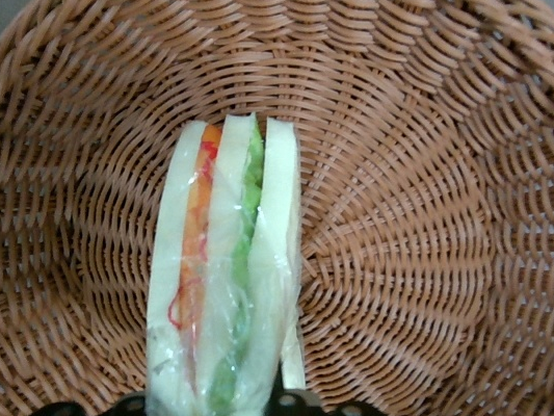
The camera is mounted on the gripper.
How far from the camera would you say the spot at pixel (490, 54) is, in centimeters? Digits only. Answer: 15.4
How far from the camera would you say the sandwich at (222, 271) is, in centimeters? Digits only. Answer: 11.9
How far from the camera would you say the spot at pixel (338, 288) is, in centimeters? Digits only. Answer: 20.5
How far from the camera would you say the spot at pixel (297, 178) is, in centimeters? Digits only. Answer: 14.7
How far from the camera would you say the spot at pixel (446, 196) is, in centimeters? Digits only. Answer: 19.3
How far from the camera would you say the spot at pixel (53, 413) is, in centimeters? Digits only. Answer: 10.0
